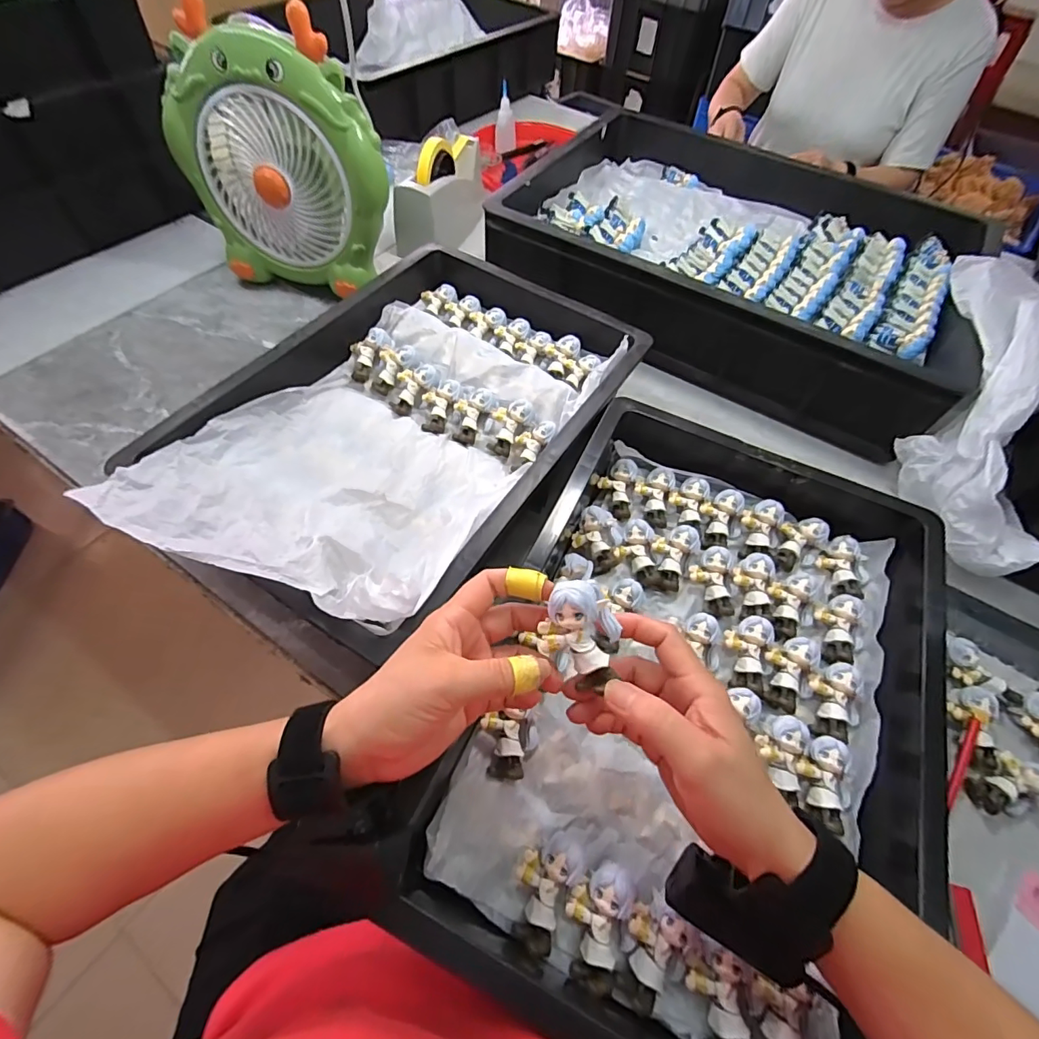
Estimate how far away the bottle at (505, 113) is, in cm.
93.5
